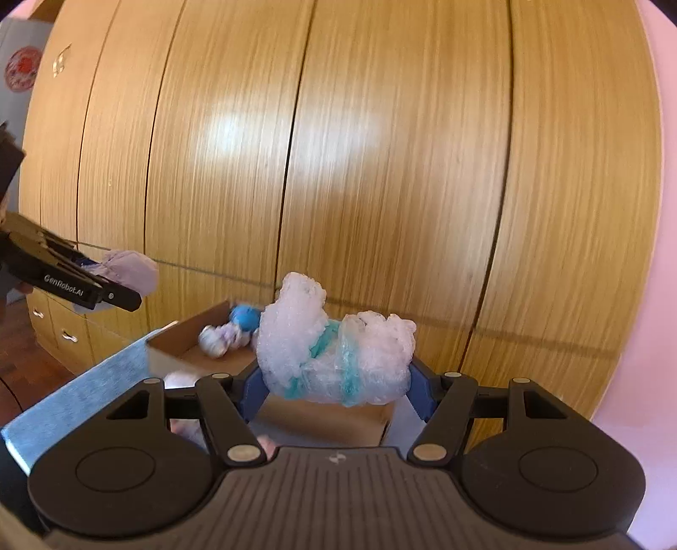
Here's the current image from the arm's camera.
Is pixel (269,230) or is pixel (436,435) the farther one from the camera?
pixel (269,230)
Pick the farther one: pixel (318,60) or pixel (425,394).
pixel (318,60)
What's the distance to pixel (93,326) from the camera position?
approx. 74.0 centimetres
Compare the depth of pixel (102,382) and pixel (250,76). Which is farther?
pixel (250,76)
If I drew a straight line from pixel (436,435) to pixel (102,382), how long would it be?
approx. 43.2 centimetres
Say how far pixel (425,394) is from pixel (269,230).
approx. 45.3 centimetres
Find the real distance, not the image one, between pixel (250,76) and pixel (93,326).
approx. 83.1 centimetres
